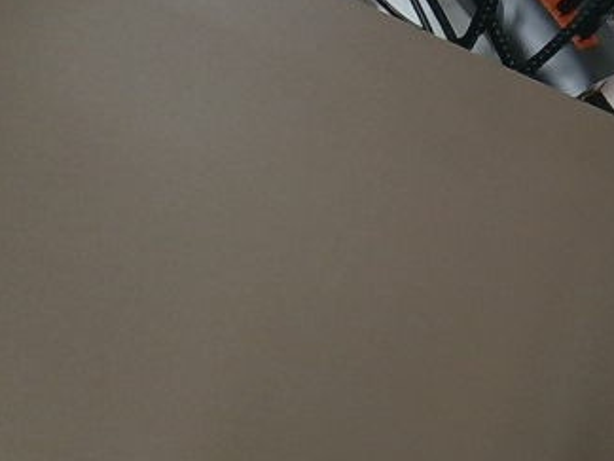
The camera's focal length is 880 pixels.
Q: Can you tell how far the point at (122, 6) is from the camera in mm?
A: The camera is 312 mm from the point at (122, 6).
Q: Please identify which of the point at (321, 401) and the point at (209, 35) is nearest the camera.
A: The closer one is the point at (321, 401).
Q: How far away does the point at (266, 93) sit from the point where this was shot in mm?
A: Close to 308 mm.
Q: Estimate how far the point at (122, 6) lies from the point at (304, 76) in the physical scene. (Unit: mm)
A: Around 65 mm, point to point.
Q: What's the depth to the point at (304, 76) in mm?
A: It's 314 mm away.
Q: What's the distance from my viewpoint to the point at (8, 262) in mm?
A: I'd estimate 272 mm.
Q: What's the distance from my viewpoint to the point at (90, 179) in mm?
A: 286 mm.
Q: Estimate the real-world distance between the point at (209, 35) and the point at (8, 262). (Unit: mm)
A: Roughly 102 mm.
